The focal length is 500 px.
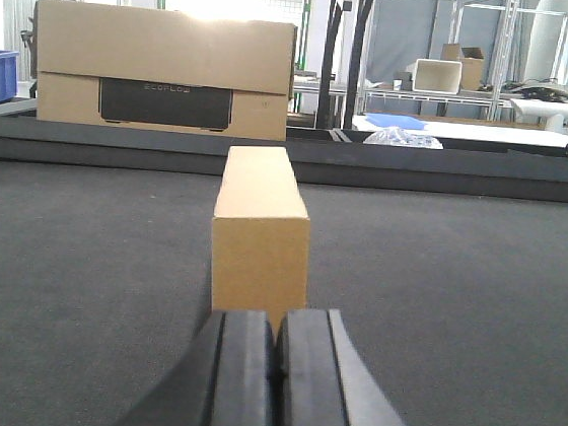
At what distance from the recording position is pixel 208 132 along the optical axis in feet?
3.186

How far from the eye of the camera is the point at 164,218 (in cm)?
71.5

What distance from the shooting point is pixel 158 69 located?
934mm

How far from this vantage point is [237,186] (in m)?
0.338

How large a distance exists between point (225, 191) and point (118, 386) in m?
0.163

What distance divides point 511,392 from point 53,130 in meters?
0.855

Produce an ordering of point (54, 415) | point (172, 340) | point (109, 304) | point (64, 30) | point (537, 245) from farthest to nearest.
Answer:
point (64, 30)
point (537, 245)
point (109, 304)
point (172, 340)
point (54, 415)

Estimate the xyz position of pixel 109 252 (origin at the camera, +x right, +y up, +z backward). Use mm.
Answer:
(-206, -46, -585)

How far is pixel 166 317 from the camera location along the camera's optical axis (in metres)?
0.456

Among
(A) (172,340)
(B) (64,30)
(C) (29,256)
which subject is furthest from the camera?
(B) (64,30)

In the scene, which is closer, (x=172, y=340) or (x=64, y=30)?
(x=172, y=340)

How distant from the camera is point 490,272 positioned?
2.100 feet

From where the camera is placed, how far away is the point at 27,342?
401 millimetres

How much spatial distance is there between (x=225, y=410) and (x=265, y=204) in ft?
0.718

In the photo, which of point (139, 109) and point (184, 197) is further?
point (139, 109)

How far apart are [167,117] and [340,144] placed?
0.340 meters

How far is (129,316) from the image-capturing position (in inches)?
17.76

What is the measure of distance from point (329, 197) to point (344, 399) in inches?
32.39

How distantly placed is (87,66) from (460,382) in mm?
828

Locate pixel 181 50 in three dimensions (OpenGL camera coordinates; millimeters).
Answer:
(-193, 305, -928)

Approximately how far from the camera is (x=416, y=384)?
0.405 m

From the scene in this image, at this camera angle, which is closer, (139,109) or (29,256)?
(29,256)

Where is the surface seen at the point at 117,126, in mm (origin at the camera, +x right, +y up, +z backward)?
(-313, 163, -929)
